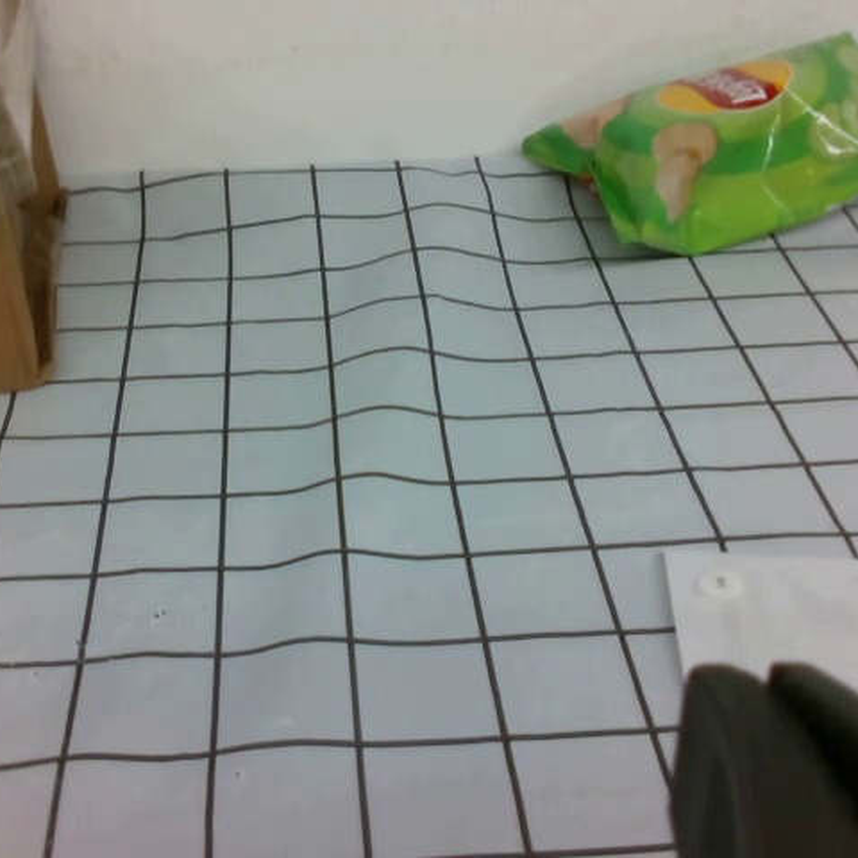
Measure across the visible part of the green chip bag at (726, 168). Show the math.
Physical size ≈ 9.1 cm
Opposite edges: (700, 74), (746, 239)
Size in pixels = √((746 − 700)² + (239 − 74)²) = 171 px
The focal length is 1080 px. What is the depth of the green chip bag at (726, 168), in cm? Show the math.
Distance = focal length × physical size ÷ size in pixels = 1080 × 9.1 ÷ 171 = 57.5 cm
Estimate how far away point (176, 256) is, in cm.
60.3
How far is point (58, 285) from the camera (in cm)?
58.4
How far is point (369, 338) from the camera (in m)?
0.547
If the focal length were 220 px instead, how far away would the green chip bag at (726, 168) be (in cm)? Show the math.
Distance = focal length × physical size ÷ size in pixels = 220 × 9.1 ÷ 171 = 11.7 cm
